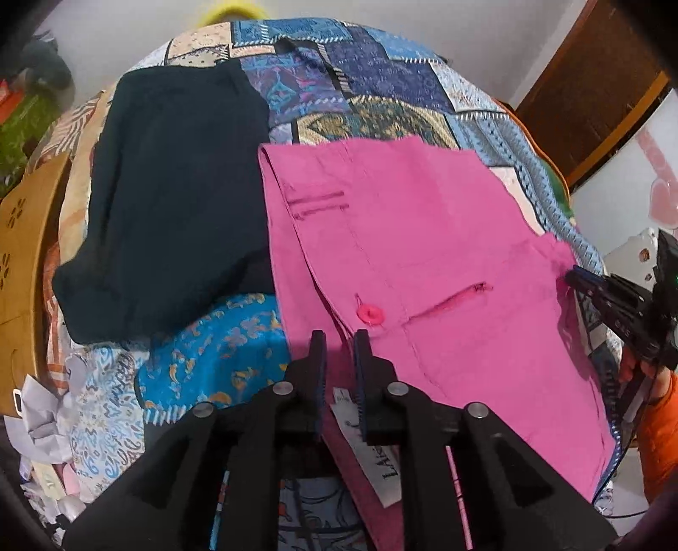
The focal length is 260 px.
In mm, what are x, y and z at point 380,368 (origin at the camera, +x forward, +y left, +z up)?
(89, -15, -35)

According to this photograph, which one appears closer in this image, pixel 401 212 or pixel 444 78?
pixel 401 212

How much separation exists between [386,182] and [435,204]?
5.2 centimetres

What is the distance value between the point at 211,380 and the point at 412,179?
0.239 metres

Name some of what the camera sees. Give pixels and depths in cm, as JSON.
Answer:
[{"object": "white label", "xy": [382, 458], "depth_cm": 9.1}, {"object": "pink button", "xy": [370, 315], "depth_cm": 14.7}, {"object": "pants", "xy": [424, 263], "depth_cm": 18.8}, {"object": "dark navy garment", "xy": [170, 204], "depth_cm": 18.1}]

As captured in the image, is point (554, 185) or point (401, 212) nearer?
point (401, 212)

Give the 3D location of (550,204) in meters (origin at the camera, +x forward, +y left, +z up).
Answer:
(0.311, -0.341, 0.111)

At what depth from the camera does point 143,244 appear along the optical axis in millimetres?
173

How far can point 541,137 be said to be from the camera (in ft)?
4.471

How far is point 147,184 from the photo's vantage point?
18.2cm

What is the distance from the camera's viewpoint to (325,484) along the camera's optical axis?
89 mm

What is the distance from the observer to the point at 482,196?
27.2 centimetres

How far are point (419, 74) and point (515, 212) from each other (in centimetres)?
32.3

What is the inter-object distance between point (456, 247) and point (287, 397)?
0.191 m

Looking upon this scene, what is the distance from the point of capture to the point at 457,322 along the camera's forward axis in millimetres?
168

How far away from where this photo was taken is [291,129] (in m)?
0.246

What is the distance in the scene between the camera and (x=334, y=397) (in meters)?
0.115

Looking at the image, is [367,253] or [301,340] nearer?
[301,340]
